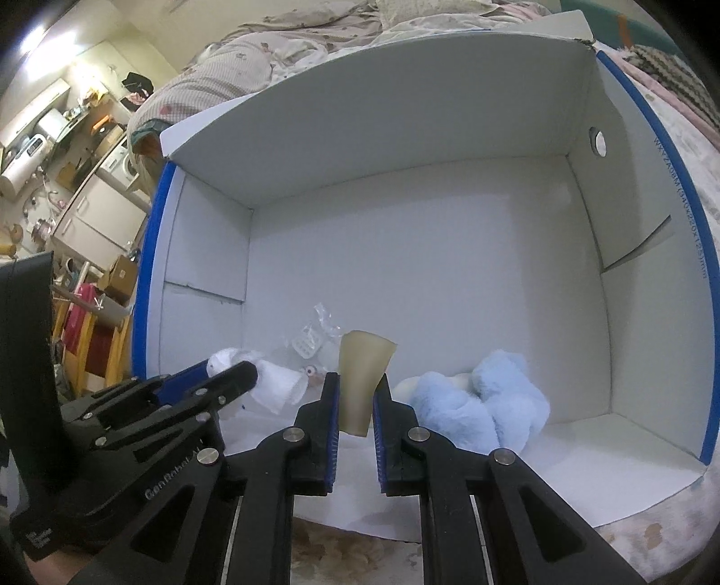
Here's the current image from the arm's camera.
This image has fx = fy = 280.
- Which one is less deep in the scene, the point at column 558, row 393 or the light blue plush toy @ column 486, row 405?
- The light blue plush toy @ column 486, row 405
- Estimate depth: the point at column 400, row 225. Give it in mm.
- 212 mm
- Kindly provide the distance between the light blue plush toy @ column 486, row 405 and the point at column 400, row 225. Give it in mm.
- 153 mm
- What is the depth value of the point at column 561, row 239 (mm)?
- 161 mm
